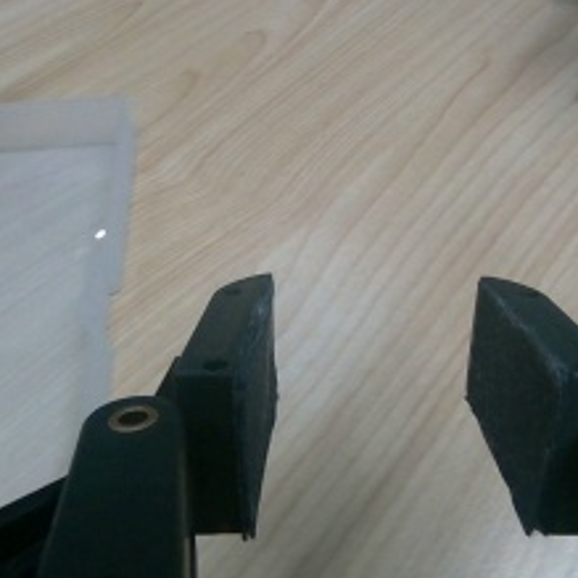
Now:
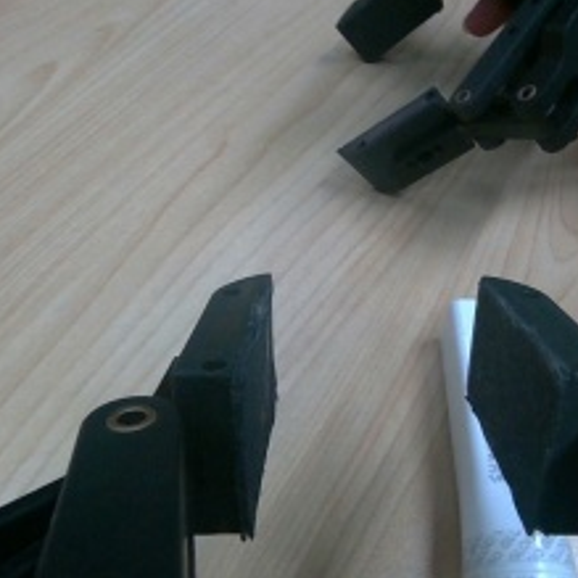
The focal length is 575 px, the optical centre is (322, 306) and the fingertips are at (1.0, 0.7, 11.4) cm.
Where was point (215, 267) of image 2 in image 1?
[501, 151]
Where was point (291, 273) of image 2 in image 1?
[566, 160]
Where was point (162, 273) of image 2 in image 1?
[458, 151]
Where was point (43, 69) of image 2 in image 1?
out of view
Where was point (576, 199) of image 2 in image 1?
out of view
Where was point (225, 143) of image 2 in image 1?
[489, 60]
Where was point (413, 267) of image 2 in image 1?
out of view
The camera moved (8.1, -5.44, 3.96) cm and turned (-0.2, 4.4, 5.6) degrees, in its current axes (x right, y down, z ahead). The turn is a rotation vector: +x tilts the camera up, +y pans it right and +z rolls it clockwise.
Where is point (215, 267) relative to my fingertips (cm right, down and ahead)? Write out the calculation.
In image 1: (501, 151)
Lens distortion: small
Without the rotation = (501, 151) rotated by (0.2, -4.4, -5.6) degrees = (438, 138)
Disparity in x = 438 − 215 = 223 px
Pixels from centre = 438 − 322 = 116 px
Depth = (focal length × move right − pixels from centre × move ahead) / disparity = (575 × 8.1 − 116 × 3.96) / 223 = (4657.5 − 459.36) / 223 = 4198.14 / 223 = 18.8 cm
Right of the camera = (x − centre x) × depth / focal length = (215 − 322) × 18.8 / 575 = -3.5 cm
Down from the camera = (y − centre y) × depth / focal length = (267 − 306) × 18.8 / 575 = -1.3 cm
From the fingertips = (right, down, depth) − fingertips = (-3.5, -1.3, 18.8) − (1.0, 0.7, 11.4) = (-4.5, -2.0, 7.4) cm
Between the fingers? no
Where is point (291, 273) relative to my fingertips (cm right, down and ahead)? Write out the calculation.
In image 1: (566, 160)
Lens distortion: small
Without the rotation = (566, 160) rotated by (0.2, -4.4, -5.6) degrees = (501, 142)
Disparity in x = 501 − 291 = 210 px
Pixels from centre = 501 − 322 = 179 px
Depth = (focal length × move right − pixels from centre × move ahead) / disparity = (575 × 8.1 − 179 × 3.96) / 210 = (4657.5 − 708.84) / 210 = 3948.66 / 210 = 18.8 cm
Right of the camera = (x − centre x) × depth / focal length = (291 − 322) × 18.8 / 575 = -1.0 cm
Down from the camera = (y − centre y) × depth / focal length = (273 − 306) × 18.8 / 575 = -1.1 cm
From the fingertips = (right, down, depth) − fingertips = (-1.0, -1.1, 18.8) − (1.0, 0.7, 11.4) = (-2.0, -1.8, 7.4) cm
Between the fingers? no
